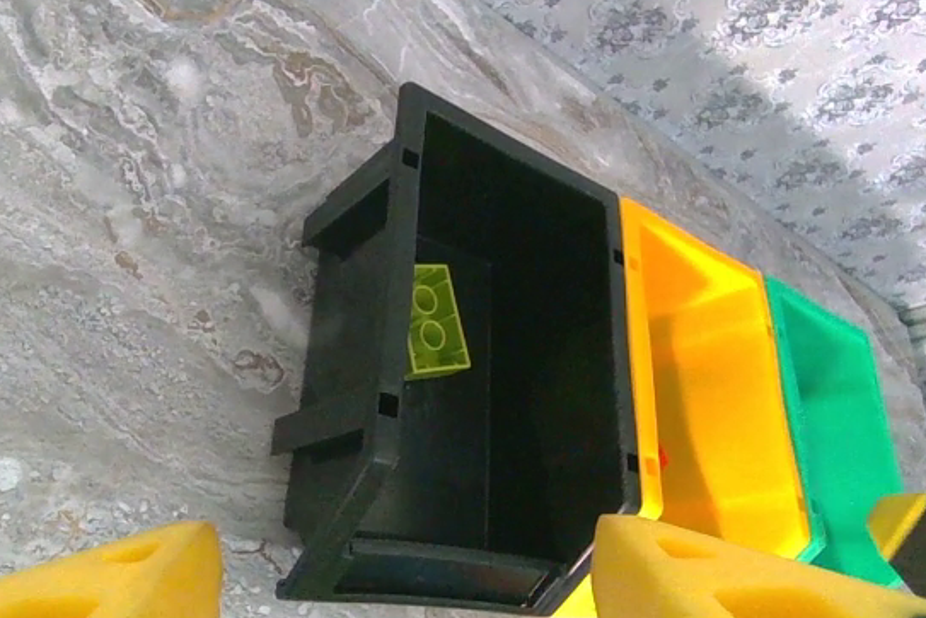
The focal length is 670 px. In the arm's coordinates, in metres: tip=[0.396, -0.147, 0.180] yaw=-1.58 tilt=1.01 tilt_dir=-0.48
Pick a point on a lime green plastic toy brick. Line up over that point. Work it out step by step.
Lime green plastic toy brick: at (437, 345)
Where the gripper would land: (107, 576)
Error right in the image ≈ 0.114 m
Error up in the image ≈ 0.094 m
Image right, in the arm's axes = (cos(yaw), sin(yaw)) = (cos(-1.58), sin(-1.58)) = (-0.009, -1.000)
Image up, in the arm's axes = (-sin(yaw), cos(yaw)) = (1.000, -0.009)
Move = error right * image right + error up * image up = 0.114 * (-0.009, -1.000) + 0.094 * (1.000, -0.009) = (0.093, -0.115) m
Goal = tip + move = (0.396, -0.147) + (0.093, -0.115) = (0.489, -0.262) m
Distance to move = sqrt(0.093^2 + (-0.115)^2) = 0.148 m
Already lined up (within 0.02 m)? 0.148 >= 0.02, so no
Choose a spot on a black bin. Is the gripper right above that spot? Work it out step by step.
Black bin: at (447, 490)
Where the gripper would land: (107, 576)
Error right in the image ≈ 0.136 m
Error up in the image ≈ 0.037 m
Image right, in the arm's axes = (cos(yaw), sin(yaw)) = (cos(-1.58), sin(-1.58)) = (-0.009, -1.000)
Image up, in the arm's axes = (-sin(yaw), cos(yaw)) = (1.000, -0.009)
Move = error right * image right + error up * image up = 0.136 * (-0.009, -1.000) + 0.037 * (1.000, -0.009) = (0.036, -0.136) m
Goal = tip + move = (0.396, -0.147) + (0.036, -0.136) = (0.432, -0.283) m
Distance to move = sqrt(0.036^2 + (-0.136)^2) = 0.141 m
Lined up (within 0.02 m)? 0.141 >= 0.02, so no
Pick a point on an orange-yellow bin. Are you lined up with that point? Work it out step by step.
Orange-yellow bin: at (717, 456)
Where the gripper would land: (107, 576)
Error right in the image ≈ 0.282 m
Error up in the image ≈ 0.061 m
Image right, in the arm's axes = (cos(yaw), sin(yaw)) = (cos(-1.58), sin(-1.58)) = (-0.009, -1.000)
Image up, in the arm's axes = (-sin(yaw), cos(yaw)) = (1.000, -0.009)
Move = error right * image right + error up * image up = 0.282 * (-0.009, -1.000) + 0.061 * (1.000, -0.009) = (0.058, -0.283) m
Goal = tip + move = (0.396, -0.147) + (0.058, -0.283) = (0.454, -0.430) m
Distance to move = sqrt(0.058^2 + (-0.283)^2) = 0.289 m
Lined up (within 0.02 m)? 0.289 >= 0.02, so no
